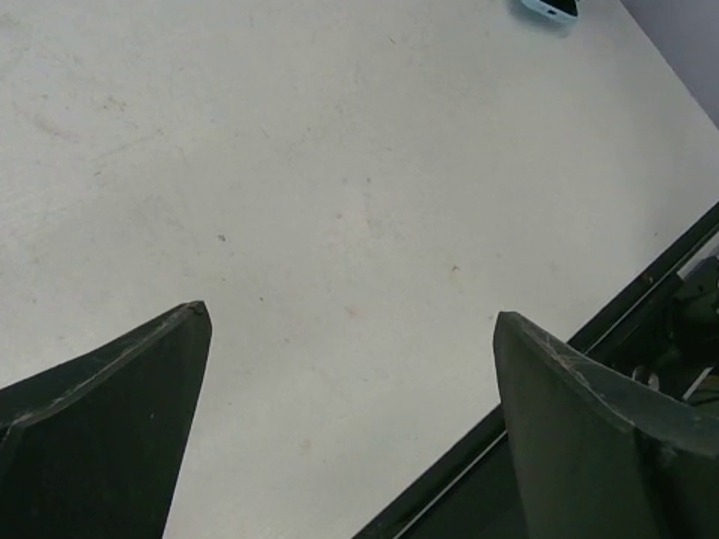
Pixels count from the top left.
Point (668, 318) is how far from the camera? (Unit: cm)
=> Around 53.3 centimeters.
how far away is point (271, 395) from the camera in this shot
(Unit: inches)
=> I'd estimate 16.0 inches.
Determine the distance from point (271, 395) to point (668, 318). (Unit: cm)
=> My estimate is 36.7 centimeters.
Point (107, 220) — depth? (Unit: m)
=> Around 0.403 meters.
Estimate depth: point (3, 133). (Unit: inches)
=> Depth: 15.6 inches.
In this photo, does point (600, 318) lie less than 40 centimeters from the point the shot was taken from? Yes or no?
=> No.
